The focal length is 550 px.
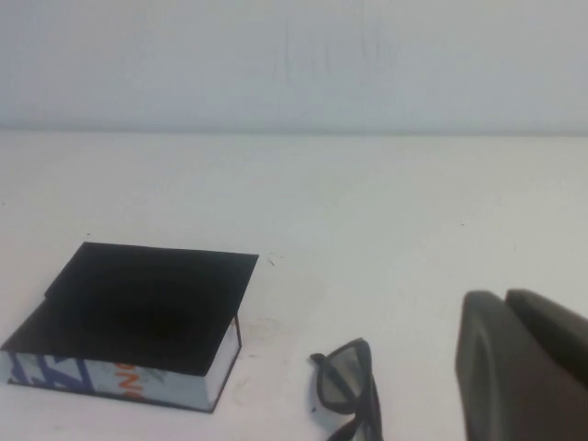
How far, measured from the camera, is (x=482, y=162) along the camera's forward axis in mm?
687

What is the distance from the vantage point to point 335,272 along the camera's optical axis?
1.689 feet

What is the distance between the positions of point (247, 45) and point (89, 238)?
1.034 feet

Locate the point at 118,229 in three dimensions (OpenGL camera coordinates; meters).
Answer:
(-0.181, -0.003, -0.596)

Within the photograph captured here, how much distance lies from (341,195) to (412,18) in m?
0.229

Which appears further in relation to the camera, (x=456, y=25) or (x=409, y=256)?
(x=456, y=25)

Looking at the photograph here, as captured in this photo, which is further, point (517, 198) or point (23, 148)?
point (23, 148)

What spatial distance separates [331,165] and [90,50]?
354 mm

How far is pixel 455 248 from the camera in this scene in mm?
538

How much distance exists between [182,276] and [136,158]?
0.339 meters

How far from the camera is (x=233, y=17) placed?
27.12 inches

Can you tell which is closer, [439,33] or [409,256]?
[409,256]

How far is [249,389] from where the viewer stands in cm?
40.4

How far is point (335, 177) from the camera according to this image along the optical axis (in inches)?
26.51

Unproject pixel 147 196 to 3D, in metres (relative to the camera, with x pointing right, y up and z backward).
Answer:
(-0.164, 0.036, -0.655)

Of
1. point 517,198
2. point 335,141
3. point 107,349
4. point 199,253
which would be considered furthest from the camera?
point 335,141

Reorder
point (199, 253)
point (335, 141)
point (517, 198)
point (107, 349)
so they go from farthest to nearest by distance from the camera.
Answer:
point (335, 141), point (517, 198), point (199, 253), point (107, 349)

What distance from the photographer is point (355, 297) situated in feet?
1.588

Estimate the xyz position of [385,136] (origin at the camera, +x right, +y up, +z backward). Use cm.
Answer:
(13.7, 12.5, -76.6)

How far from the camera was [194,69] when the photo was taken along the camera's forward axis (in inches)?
28.95

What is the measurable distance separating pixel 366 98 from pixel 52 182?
0.415 metres

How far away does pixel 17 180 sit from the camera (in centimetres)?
70.3

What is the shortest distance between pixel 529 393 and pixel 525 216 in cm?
54.9
